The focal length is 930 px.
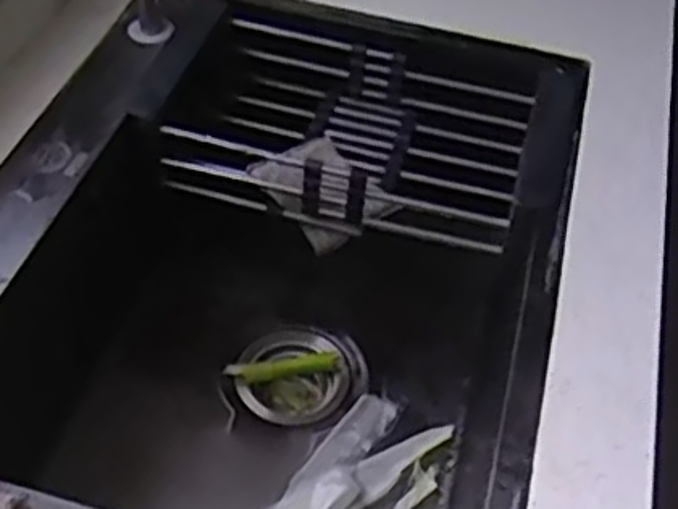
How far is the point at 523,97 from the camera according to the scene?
94.7cm

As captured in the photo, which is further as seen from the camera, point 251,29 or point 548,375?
point 251,29

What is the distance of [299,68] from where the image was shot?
3.228 ft

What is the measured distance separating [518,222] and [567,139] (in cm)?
9.1

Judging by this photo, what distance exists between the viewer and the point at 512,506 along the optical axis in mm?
589

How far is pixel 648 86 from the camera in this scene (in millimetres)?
922

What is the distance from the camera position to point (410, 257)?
1.12m

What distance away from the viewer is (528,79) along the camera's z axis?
37.10 inches

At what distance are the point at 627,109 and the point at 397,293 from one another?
0.38 meters

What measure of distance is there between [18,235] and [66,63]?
23.0 cm

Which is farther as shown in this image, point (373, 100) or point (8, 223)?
point (373, 100)

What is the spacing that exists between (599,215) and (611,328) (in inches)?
4.74

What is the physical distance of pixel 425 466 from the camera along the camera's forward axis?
2.788 ft

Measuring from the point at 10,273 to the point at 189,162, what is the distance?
0.22 metres

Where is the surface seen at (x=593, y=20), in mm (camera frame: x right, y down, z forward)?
(290, -267, 1062)

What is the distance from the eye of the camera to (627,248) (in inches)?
30.08

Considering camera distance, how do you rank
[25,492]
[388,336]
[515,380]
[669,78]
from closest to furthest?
[25,492] < [515,380] < [669,78] < [388,336]

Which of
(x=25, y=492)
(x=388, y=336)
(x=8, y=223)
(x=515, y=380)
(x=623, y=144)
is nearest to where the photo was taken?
(x=25, y=492)

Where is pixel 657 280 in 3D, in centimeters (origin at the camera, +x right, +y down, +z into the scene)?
(25.2, 2.0, 73.8)

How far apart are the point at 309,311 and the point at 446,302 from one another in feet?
0.57

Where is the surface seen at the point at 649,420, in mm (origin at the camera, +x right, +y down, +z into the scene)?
(214, 114, 642)

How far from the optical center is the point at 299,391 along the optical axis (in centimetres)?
96.5

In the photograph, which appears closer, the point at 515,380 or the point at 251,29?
the point at 515,380
